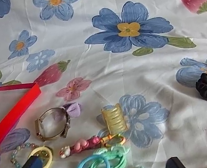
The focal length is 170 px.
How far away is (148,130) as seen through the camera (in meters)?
0.22

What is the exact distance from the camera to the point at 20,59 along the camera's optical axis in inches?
22.70

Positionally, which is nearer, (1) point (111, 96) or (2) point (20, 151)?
(2) point (20, 151)

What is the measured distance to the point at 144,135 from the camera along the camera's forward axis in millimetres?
216

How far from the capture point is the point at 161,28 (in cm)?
50.3

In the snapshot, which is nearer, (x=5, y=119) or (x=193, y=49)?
(x=5, y=119)

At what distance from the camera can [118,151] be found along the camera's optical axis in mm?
185

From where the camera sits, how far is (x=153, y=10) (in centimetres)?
55.1

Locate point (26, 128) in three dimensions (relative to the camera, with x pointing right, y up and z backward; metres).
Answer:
(-0.147, -0.081, -0.288)

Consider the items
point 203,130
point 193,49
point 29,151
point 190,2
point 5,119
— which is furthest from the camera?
point 190,2

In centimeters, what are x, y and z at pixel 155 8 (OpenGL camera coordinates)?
(18.3, 28.1, -54.7)

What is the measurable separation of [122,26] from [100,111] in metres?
0.38

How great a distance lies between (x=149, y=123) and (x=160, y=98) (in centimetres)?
5.4

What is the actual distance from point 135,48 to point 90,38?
0.598 ft

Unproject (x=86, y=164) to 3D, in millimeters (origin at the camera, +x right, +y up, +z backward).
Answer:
(-20, -94, -181)

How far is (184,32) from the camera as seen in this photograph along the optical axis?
465 mm

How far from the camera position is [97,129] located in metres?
0.25

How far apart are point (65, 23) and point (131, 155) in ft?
1.79

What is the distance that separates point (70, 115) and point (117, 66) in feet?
0.53

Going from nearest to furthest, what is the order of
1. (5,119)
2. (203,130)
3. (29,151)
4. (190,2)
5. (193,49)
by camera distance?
(203,130), (29,151), (5,119), (193,49), (190,2)

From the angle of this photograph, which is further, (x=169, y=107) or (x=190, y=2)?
(x=190, y=2)

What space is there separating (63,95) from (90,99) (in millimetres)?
74

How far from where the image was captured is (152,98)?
27.3cm
